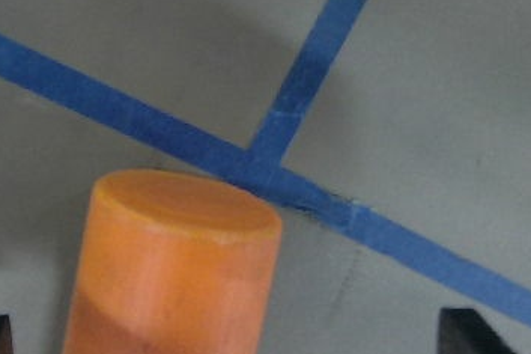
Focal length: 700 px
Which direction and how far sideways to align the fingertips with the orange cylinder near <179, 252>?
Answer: Taken left-right from the claw, the orange cylinder near <179, 252> is located 0.9 centimetres to the left.
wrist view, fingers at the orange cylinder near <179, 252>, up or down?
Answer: In the wrist camera image, pointing straight at the orange cylinder near <179, 252> requires the gripper to move up.
